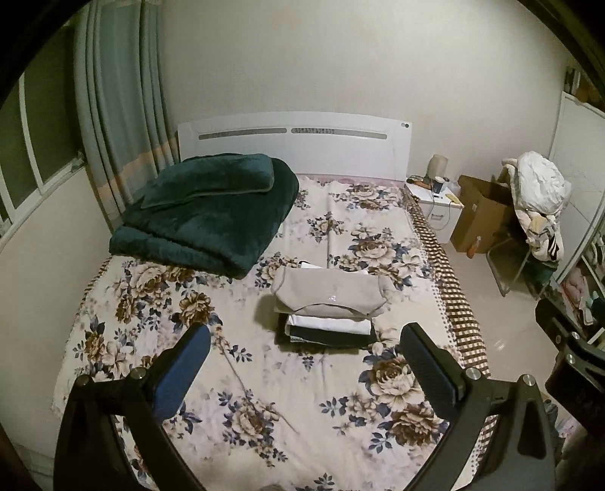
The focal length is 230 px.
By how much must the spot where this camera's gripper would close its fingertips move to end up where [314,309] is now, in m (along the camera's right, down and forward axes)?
(0.029, 0.104, 0.459)

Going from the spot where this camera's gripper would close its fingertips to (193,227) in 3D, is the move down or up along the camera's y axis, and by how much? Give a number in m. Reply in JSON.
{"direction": "up", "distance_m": 0.150}

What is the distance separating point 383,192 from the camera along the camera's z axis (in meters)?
1.348

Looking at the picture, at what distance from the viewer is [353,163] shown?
4.845 feet

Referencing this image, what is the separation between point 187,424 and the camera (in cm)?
44.4

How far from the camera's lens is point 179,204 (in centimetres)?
91.3

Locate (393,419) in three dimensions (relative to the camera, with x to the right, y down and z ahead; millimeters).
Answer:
(243, 441, 468)

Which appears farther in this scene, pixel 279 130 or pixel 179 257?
pixel 279 130

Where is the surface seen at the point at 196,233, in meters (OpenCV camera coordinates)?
(-0.415, -0.091, 0.824)

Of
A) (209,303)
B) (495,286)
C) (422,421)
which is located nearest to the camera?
(422,421)

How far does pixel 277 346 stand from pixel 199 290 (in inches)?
14.24

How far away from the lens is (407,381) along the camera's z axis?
1.790 ft

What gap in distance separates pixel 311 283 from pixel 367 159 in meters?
1.190

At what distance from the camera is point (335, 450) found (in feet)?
1.371

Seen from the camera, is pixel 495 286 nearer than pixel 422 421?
No

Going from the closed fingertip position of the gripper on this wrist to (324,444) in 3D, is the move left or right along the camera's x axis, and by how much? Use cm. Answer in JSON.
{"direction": "right", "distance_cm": 5.4}

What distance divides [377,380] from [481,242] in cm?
164.9

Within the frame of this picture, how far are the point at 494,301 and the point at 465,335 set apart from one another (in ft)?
3.416

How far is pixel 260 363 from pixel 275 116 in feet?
4.721

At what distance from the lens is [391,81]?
109.6 centimetres

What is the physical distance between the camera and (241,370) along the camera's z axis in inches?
23.08

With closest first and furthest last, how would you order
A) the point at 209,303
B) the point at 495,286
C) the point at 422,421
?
1. the point at 422,421
2. the point at 209,303
3. the point at 495,286

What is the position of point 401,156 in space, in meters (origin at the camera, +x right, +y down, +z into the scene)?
(0.703, -0.711, 1.415)

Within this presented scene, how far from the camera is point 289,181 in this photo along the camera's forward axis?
3.766 ft

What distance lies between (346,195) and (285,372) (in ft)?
3.420

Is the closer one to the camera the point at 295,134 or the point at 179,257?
the point at 179,257

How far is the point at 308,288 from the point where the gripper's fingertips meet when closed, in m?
0.488
